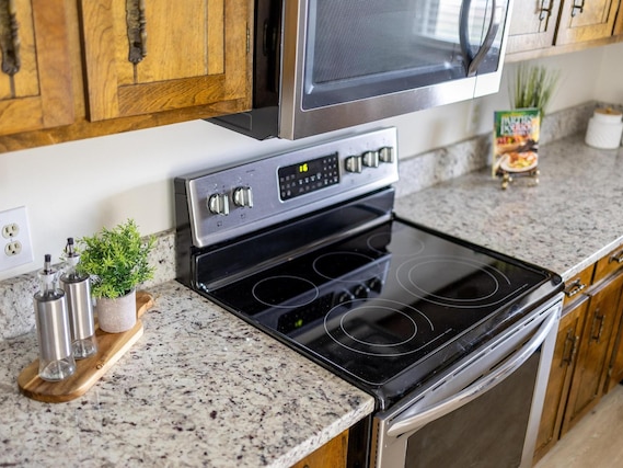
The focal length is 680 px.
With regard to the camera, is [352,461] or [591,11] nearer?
[352,461]

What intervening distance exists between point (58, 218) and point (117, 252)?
0.62ft

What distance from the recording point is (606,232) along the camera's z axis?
1.86 metres

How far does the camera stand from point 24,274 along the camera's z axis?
1.28 metres

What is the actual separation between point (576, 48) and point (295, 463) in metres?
1.48

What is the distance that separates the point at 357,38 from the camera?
1.21 m

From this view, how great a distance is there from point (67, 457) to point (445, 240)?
1.12 meters

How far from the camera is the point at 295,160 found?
1602 mm

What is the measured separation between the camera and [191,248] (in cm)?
147

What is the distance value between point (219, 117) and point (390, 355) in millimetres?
563

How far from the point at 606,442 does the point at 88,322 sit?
186cm

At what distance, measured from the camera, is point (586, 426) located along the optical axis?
2353 mm

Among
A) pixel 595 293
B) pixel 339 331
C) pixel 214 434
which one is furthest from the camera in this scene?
pixel 595 293

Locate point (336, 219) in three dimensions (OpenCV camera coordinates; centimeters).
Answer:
(6, -4, 176)

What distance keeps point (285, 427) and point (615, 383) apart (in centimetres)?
175

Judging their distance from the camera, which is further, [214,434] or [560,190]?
[560,190]

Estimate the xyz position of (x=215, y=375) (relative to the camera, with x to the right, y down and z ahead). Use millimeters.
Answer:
(-170, 250, 1205)

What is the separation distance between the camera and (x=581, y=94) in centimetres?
278

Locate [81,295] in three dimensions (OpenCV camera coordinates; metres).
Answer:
(-0.38, 0.10, 1.14)

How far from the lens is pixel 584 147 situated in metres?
2.63

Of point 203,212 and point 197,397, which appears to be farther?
point 203,212

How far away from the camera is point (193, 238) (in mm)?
1443

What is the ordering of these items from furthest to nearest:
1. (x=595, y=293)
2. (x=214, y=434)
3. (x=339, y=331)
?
(x=595, y=293)
(x=339, y=331)
(x=214, y=434)
